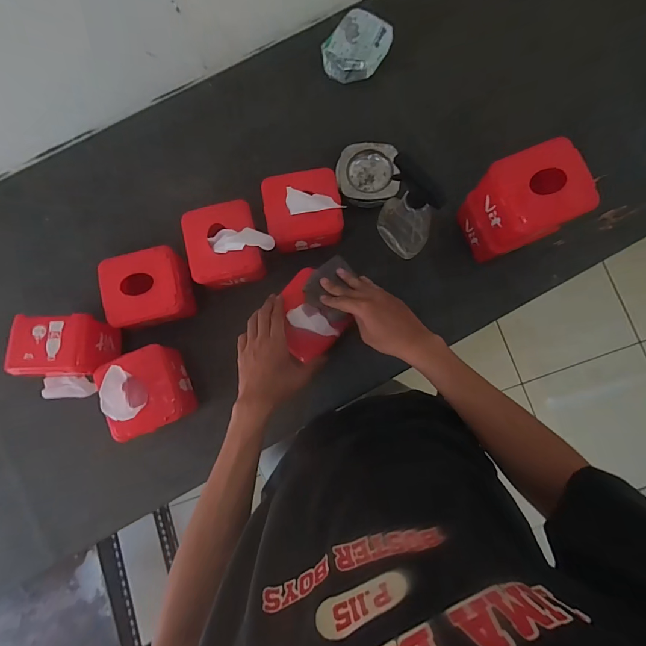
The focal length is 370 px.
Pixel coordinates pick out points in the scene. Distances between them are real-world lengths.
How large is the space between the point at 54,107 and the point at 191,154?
255 mm

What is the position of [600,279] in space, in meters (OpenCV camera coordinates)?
(1.089, -0.173, 1.414)

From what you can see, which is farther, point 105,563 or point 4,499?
point 105,563

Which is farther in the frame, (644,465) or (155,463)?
(644,465)

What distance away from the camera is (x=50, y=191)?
0.719 metres

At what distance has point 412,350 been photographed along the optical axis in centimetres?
48.4

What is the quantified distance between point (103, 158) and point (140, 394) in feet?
1.520

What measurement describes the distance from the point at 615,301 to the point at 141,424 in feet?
5.397

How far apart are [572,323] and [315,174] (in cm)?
139.6

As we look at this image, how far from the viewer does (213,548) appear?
40.0 centimetres

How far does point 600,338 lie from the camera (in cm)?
143.8

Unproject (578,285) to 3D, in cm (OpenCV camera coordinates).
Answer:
(104.0, -15.5, 146.6)

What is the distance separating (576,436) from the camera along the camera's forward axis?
1.532m

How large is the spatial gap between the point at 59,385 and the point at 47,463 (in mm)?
193

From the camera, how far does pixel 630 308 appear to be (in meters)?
1.376

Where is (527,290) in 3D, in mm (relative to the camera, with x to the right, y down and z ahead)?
(381, -61, 675)

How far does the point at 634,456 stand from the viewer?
4.554 ft

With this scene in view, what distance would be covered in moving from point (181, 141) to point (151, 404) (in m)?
0.501

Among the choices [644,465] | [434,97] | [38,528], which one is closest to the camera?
[38,528]

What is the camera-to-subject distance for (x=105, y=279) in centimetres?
58.7

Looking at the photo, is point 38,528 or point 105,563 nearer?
point 38,528

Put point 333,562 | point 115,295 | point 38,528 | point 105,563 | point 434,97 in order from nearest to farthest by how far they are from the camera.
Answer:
1. point 333,562
2. point 115,295
3. point 38,528
4. point 434,97
5. point 105,563

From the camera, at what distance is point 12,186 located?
705mm
